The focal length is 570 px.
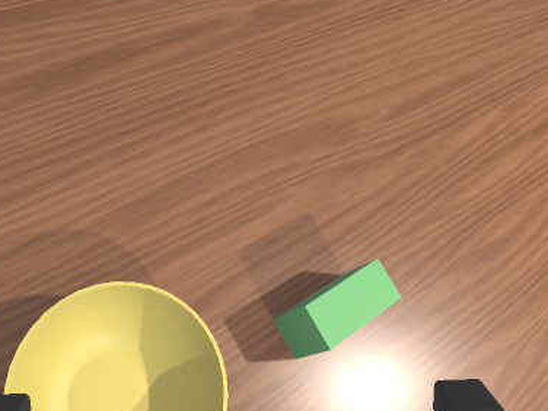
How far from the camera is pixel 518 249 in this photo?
2.219ft

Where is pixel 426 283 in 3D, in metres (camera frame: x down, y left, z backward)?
(0.079, -0.154, -0.599)

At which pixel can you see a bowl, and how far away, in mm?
[118,401], 424 mm

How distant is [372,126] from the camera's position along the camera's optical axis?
2.119ft

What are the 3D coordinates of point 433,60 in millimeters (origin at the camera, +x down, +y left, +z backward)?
(-186, -203, -736)

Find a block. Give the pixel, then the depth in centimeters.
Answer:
[337, 309], 47.1 centimeters

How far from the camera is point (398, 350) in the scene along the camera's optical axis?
55.5 cm

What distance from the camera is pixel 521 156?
0.741 metres

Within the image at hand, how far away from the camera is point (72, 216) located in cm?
45.9

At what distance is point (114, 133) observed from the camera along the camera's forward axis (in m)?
0.502

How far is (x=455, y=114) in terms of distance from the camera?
2.348 feet

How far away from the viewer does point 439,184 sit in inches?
25.94
